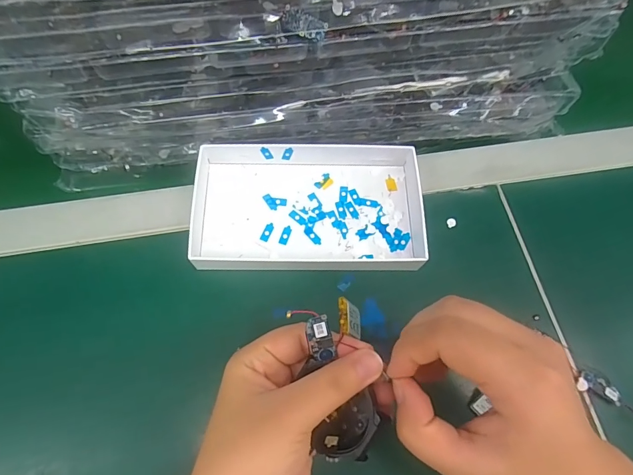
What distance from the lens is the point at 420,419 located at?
18.1 centimetres

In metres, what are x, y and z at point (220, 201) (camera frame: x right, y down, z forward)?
(-0.079, -0.030, 0.318)

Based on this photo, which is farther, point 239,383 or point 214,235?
point 214,235

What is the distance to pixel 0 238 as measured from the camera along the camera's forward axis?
467 mm

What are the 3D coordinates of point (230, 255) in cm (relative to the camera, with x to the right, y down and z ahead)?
(-6.7, 1.4, 30.0)

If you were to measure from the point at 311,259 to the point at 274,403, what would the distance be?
0.451 feet

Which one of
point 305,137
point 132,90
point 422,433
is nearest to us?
point 422,433

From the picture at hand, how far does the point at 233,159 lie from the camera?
12.81 inches

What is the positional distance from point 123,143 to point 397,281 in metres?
0.250

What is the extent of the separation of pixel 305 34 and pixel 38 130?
0.211m

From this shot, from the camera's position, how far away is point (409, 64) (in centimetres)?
29.6

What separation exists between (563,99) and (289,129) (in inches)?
9.08

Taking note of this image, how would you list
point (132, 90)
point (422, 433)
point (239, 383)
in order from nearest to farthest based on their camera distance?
point (422, 433), point (239, 383), point (132, 90)

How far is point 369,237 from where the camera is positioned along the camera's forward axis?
314 mm

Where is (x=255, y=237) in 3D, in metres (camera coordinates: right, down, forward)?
(-0.049, 0.000, 0.309)

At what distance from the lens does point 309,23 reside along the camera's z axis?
9.32 inches

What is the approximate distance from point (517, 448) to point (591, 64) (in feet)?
1.974

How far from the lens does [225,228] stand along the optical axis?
310mm

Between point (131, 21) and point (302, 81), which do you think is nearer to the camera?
point (131, 21)

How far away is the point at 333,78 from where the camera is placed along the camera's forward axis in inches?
11.46

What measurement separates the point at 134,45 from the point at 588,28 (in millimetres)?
309

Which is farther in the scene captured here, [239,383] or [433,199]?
[433,199]

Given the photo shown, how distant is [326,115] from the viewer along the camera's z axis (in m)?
0.318
